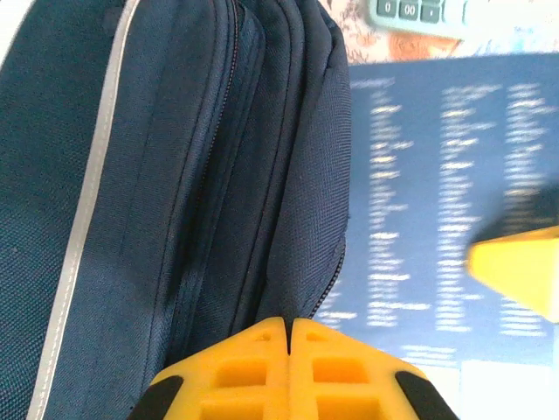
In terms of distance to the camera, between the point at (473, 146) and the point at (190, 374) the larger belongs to the point at (473, 146).
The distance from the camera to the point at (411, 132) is 17 cm.
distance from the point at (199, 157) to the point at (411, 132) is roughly 11 cm
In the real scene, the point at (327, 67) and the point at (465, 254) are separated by 11 cm, point to point.
